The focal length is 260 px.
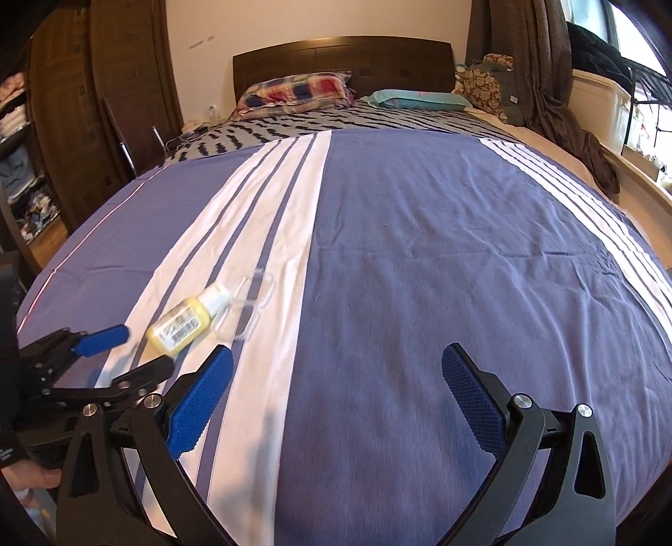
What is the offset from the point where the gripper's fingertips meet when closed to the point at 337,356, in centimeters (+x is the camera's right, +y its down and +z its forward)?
(0.0, 1.7, 3.7)

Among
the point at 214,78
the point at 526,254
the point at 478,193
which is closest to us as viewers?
the point at 526,254

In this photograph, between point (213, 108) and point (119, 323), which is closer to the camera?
point (119, 323)

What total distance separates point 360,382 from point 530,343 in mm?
131

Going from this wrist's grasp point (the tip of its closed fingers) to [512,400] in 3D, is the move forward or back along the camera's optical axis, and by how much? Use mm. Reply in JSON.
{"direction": "back", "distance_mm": 69}

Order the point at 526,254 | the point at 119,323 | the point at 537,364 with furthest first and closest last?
the point at 526,254 > the point at 119,323 > the point at 537,364

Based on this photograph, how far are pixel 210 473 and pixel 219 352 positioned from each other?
0.089m

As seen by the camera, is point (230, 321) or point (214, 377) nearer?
point (214, 377)

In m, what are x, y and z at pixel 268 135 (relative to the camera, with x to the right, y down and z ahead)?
(-0.241, -0.505, 0.810)

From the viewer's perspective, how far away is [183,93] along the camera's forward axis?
4.499 ft

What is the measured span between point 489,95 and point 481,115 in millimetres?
170

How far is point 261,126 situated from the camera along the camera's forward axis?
39.31 inches

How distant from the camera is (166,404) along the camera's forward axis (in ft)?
0.198

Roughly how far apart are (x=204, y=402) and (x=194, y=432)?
1.3 cm

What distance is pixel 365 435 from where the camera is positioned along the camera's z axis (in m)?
0.123

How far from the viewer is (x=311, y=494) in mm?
99

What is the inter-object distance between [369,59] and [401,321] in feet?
5.702

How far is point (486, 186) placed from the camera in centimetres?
36.2

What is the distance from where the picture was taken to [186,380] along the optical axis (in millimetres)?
76

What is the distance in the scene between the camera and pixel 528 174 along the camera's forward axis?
42.4 cm

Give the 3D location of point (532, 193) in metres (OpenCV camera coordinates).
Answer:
(0.359, -0.152, 0.352)

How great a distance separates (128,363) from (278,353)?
0.494 ft

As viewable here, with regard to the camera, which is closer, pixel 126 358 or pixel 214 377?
pixel 214 377

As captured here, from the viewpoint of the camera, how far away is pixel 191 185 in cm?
49.0

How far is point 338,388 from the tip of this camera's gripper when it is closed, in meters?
0.037

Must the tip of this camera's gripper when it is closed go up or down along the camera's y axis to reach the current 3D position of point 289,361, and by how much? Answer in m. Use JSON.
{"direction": "down", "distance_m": 0.021}

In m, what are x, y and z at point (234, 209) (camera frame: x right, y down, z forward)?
(-0.149, -0.100, 0.356)
